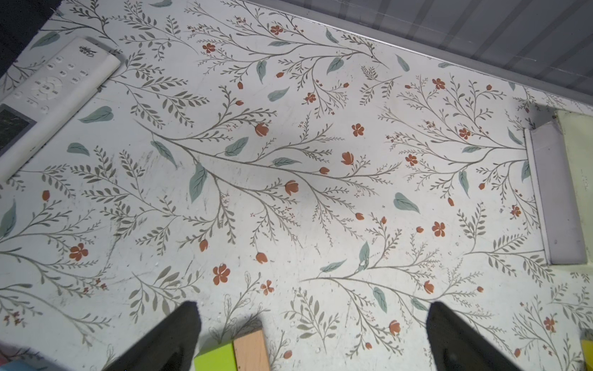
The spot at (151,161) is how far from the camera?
around 262 millimeters
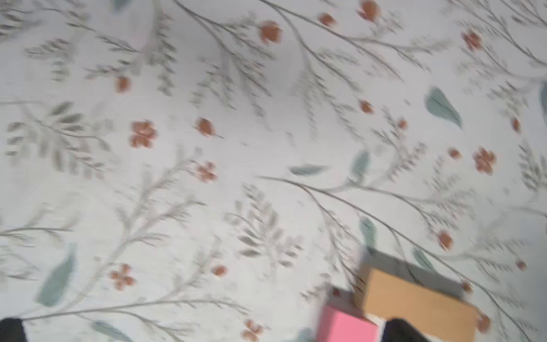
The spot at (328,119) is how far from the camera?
around 255 millimeters
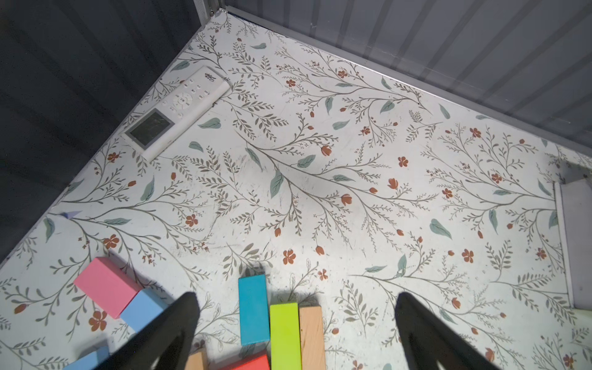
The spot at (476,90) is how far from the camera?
around 376 millimeters
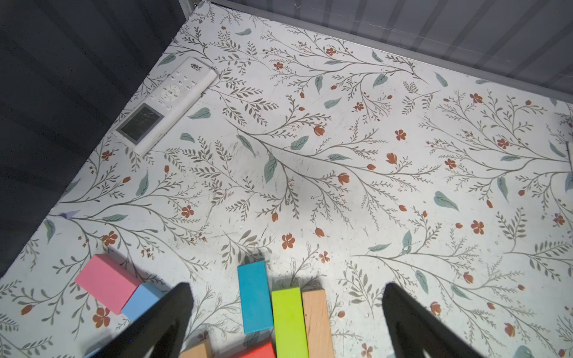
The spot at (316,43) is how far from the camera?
around 343 millimeters
